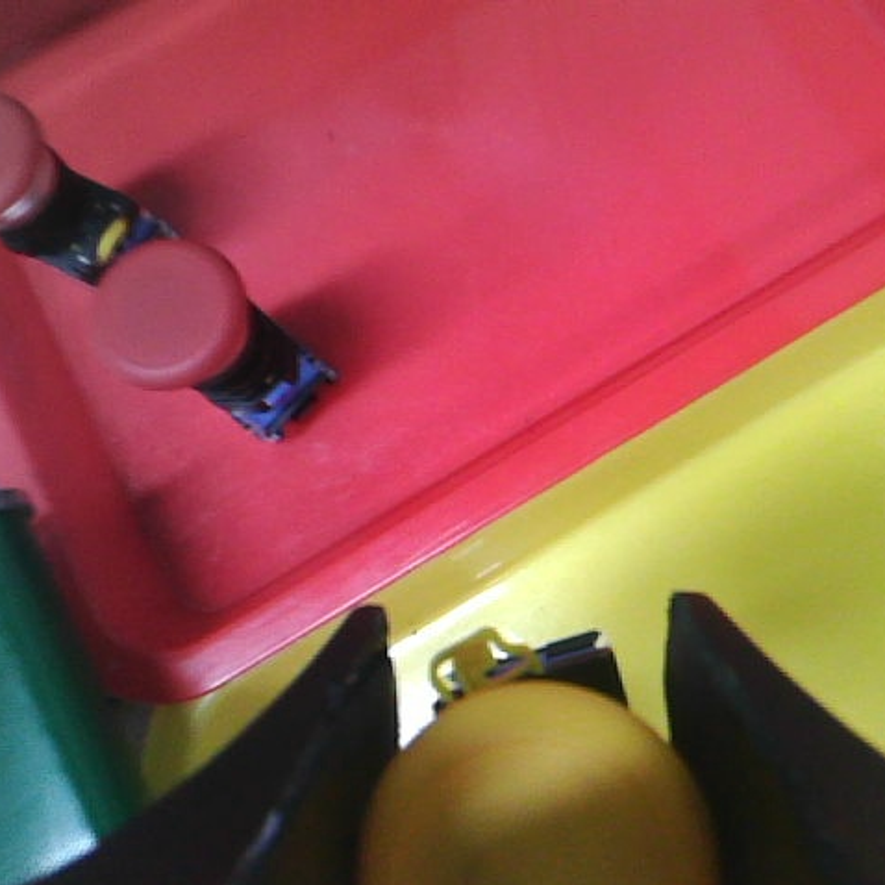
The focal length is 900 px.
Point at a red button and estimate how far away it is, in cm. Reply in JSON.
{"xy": [171, 310], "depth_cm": 22.2}
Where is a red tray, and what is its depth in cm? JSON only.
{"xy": [541, 217], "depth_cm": 29.9}
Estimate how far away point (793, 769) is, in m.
0.075
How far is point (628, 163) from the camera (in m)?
0.301
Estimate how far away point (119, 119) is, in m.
0.324
